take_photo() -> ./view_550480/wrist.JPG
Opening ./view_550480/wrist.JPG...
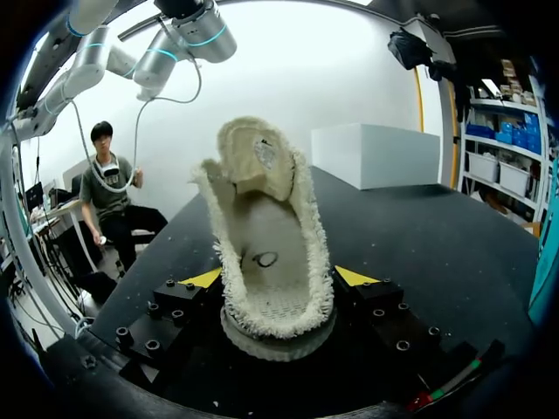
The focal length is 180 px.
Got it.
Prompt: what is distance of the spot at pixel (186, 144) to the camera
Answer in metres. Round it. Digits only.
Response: 1.39

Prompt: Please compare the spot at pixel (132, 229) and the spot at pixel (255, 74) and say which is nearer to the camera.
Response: spot at pixel (132, 229)

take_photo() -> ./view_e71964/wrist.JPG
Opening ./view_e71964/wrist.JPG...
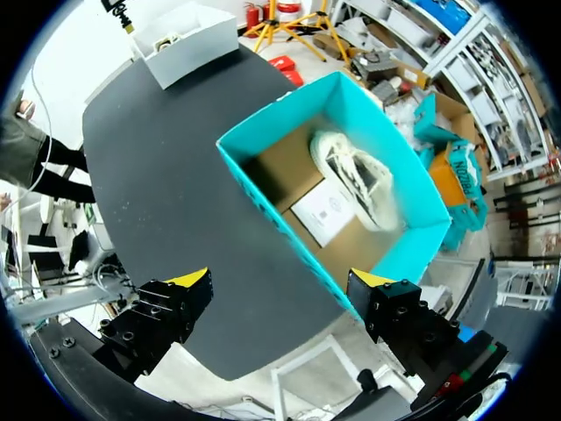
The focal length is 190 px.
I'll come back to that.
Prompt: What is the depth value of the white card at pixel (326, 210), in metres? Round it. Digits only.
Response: 0.41

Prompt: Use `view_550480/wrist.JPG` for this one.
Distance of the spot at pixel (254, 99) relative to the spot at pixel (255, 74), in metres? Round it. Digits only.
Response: 0.23

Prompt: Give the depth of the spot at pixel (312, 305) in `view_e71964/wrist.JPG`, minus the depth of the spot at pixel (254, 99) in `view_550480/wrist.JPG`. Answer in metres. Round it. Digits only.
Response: -0.95

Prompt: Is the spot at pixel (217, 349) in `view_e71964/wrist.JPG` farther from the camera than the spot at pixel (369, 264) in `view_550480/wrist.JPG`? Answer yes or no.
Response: yes

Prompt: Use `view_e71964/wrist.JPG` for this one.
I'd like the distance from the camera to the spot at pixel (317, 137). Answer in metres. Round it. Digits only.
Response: 0.38

